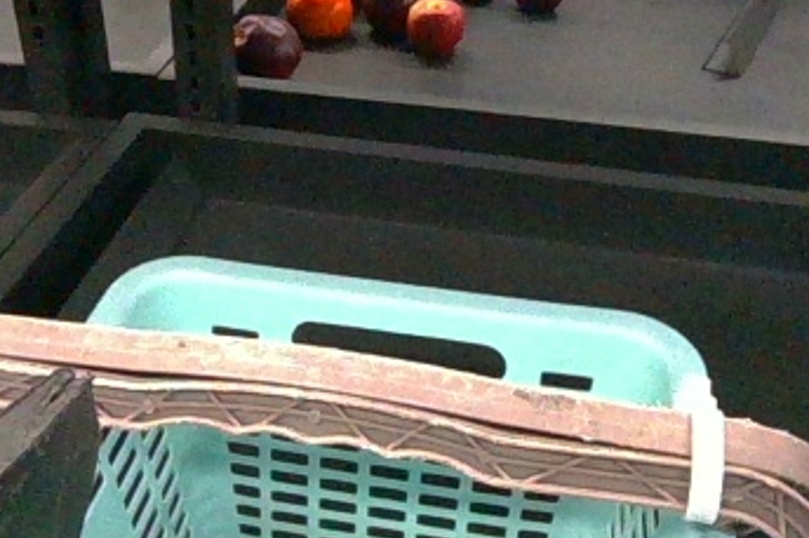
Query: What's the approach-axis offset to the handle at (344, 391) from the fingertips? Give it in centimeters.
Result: 12.4
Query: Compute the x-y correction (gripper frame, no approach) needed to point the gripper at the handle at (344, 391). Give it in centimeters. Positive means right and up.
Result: -2.1, -10.7
